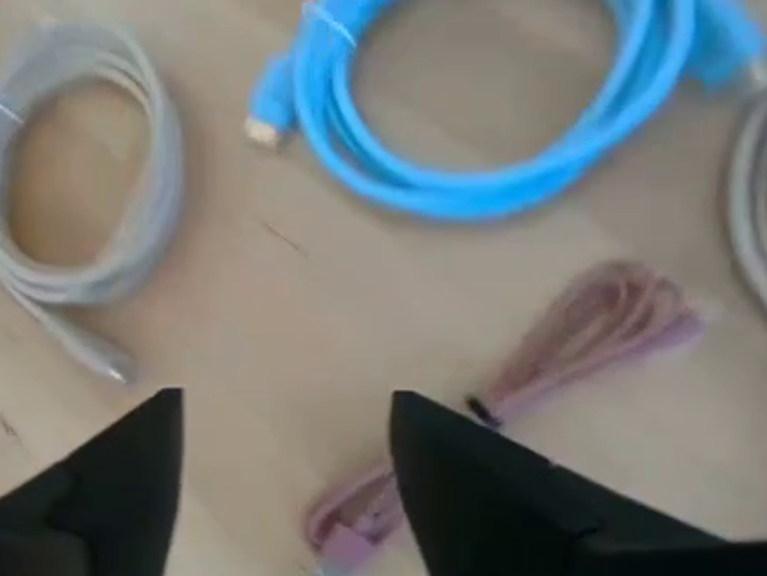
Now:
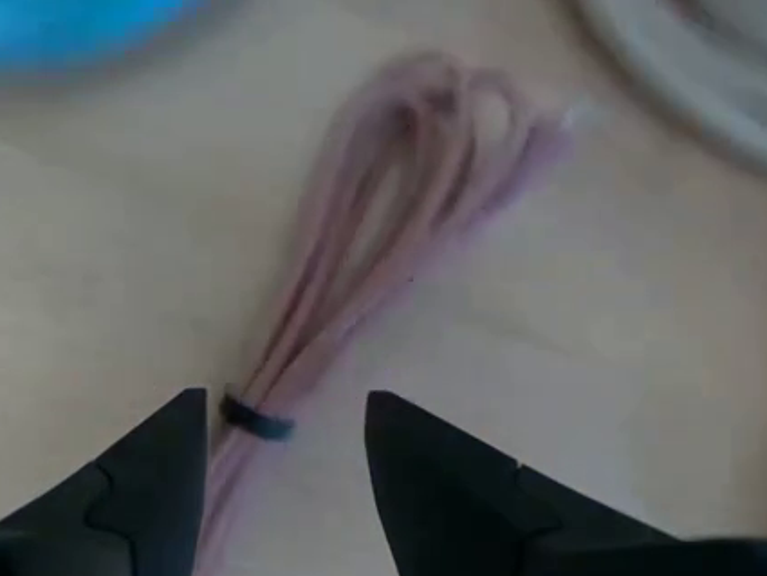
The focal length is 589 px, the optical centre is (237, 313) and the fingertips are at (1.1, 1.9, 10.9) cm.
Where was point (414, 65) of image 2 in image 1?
[627, 267]
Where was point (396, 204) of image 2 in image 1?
[598, 334]
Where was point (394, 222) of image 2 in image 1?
[593, 342]
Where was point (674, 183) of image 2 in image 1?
out of view
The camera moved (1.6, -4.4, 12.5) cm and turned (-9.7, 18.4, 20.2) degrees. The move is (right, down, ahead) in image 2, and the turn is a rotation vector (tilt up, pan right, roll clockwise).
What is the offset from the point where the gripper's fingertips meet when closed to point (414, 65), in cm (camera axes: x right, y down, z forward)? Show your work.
Match in image 1: (627, 267)
Lens distortion: too large to triangulate
Depth by eye: about 11.2 cm
Right of the camera = (x - centre x) * depth / focal length = (414 - 237) * 11.2 / 589 = 3.4 cm
Down from the camera = (y - centre y) * depth / focal length = (65 - 313) * 11.2 / 589 = -4.7 cm
From the fingertips = (right, down, depth) - fingertips = (3.4, -4.7, 11.2) - (1.1, 1.9, 10.9) = (2.3, -6.6, 0.3) cm
Is that point where the fingertips would close? no
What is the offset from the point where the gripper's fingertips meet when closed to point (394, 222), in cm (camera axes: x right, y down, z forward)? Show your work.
Match in image 1: (593, 342)
Lens distortion: too large to triangulate
Depth by eye: about 11.6 cm
Right of the camera = (x - centre x) * depth / focal length = (394 - 237) * 11.6 / 589 = 3.1 cm
Down from the camera = (y - centre y) * depth / focal length = (222 - 313) * 11.6 / 589 = -1.8 cm
From the fingertips = (right, down, depth) - fingertips = (3.1, -1.8, 11.6) - (1.1, 1.9, 10.9) = (2.0, -3.7, 0.7) cm
Is that point where the fingertips would close? no
